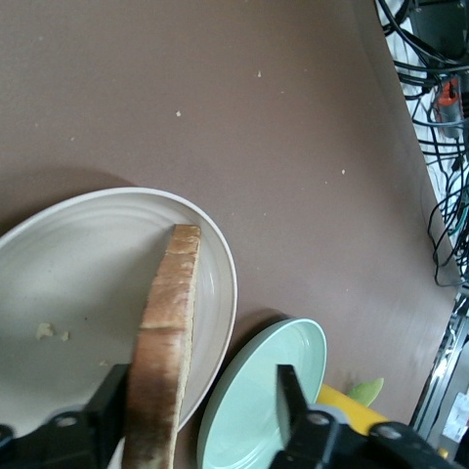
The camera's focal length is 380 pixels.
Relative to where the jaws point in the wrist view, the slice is 19 mm up.
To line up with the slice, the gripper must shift left.
